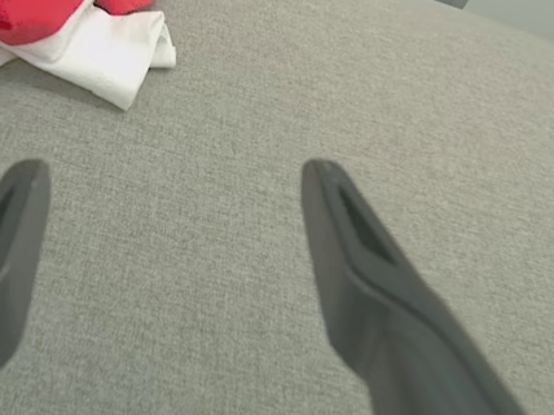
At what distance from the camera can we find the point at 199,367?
0.708 ft

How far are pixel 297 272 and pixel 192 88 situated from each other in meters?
0.103

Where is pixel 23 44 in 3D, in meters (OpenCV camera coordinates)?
(-0.102, -0.066, 0.240)

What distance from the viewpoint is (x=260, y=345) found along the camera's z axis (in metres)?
0.230

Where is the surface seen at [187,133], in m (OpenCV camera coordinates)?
(-0.039, -0.032, 0.276)

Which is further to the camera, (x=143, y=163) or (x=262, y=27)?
(x=262, y=27)

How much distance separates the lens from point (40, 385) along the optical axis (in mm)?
190

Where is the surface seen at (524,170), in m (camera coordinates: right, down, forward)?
(0.129, -0.021, 0.365)

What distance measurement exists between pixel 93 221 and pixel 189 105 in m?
0.085

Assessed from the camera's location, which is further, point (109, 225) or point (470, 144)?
point (470, 144)

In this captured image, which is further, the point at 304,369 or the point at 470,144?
the point at 470,144

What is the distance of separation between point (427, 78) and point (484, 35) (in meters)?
0.129

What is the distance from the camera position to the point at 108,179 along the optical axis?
9.56 inches

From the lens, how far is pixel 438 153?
343 mm

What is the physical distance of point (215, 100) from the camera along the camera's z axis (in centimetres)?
30.0

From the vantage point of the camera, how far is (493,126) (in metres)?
0.385

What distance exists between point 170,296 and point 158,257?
16 mm

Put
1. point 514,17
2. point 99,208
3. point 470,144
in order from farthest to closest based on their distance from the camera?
point 514,17
point 470,144
point 99,208

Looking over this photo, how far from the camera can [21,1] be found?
0.227 meters

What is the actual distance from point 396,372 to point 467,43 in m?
0.429

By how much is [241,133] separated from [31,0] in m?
0.110

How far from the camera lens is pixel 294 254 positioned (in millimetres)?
260

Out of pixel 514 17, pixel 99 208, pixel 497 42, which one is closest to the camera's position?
pixel 99 208
